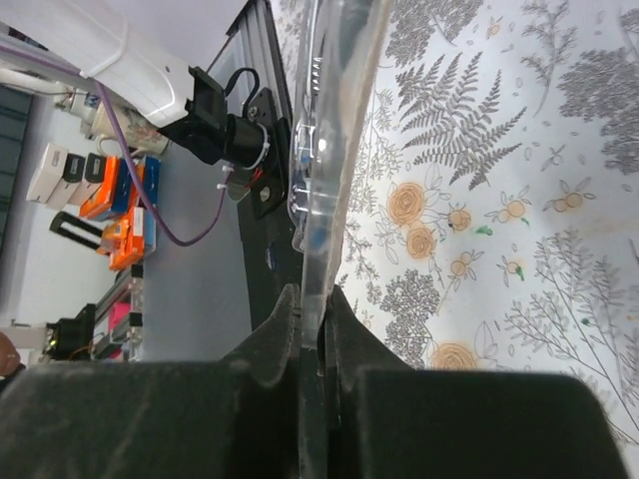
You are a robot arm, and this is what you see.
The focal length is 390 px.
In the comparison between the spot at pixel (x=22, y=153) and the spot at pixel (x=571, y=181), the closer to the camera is the spot at pixel (x=571, y=181).
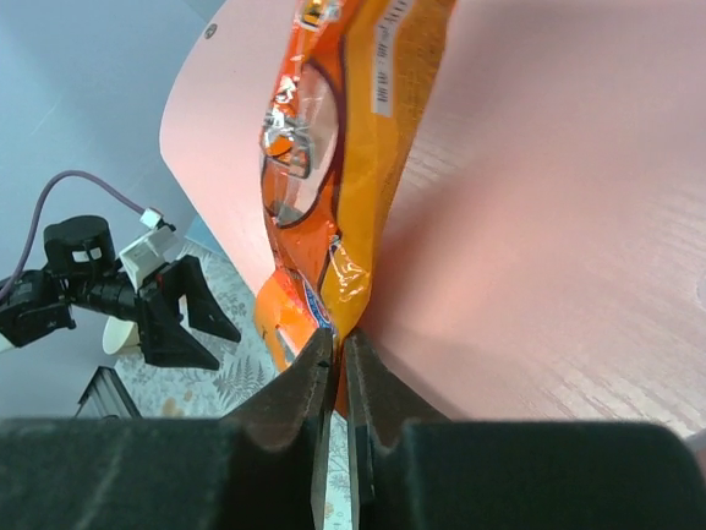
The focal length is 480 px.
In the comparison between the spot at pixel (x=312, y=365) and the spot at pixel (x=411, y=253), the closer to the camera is the spot at pixel (x=312, y=365).
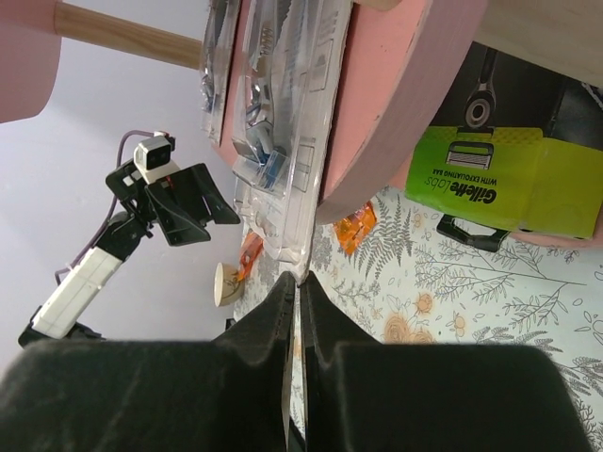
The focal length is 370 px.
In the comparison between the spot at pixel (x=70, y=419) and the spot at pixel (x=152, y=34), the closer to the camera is the spot at pixel (x=70, y=419).
